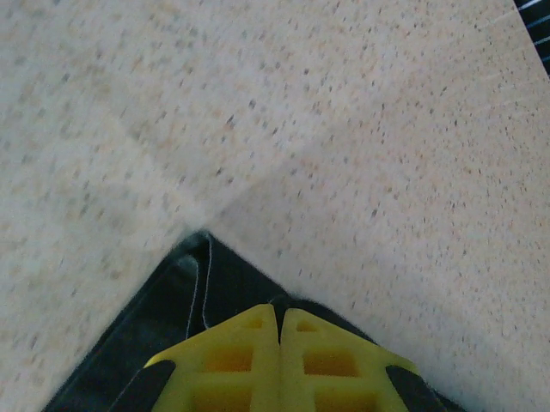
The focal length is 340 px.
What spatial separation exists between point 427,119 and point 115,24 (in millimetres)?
196

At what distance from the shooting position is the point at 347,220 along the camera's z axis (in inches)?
7.72

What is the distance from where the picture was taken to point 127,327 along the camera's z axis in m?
0.140

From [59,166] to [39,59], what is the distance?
1.64 inches

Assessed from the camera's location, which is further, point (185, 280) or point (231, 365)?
point (185, 280)

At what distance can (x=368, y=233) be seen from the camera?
0.667 ft

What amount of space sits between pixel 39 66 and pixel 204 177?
0.077m

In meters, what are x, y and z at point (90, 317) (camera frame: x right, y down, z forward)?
(-0.075, 0.045, 0.134)

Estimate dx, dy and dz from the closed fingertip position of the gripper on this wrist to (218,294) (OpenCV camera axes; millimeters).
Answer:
(-28, 8, 66)

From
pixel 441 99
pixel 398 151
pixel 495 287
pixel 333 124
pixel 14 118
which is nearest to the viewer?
pixel 14 118

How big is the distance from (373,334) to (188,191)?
141 mm

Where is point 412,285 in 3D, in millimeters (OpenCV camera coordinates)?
(91, 53, 221)

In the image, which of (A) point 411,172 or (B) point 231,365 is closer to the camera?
(B) point 231,365

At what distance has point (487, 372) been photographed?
25.7 centimetres

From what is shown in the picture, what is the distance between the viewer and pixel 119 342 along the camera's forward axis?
0.139 metres

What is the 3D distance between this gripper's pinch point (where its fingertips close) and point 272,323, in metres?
0.014

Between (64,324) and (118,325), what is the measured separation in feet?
0.064

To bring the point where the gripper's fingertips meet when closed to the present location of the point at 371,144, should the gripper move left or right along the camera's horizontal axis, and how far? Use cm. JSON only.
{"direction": "right", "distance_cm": 5.8}

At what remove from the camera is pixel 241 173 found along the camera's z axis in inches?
6.52

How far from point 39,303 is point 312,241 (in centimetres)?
12.6

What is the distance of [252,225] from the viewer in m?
0.168

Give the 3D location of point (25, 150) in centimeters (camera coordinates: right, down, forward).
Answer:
(-9.5, -2.1, 12.5)

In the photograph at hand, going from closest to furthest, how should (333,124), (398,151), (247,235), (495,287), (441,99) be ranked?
(247,235) → (333,124) → (398,151) → (441,99) → (495,287)

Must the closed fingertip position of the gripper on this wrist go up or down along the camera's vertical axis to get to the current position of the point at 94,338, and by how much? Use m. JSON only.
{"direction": "down", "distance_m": 0.020}

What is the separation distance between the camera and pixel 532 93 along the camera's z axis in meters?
0.297

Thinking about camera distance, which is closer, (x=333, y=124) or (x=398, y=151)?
(x=333, y=124)

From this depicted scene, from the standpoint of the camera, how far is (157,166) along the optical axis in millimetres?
148
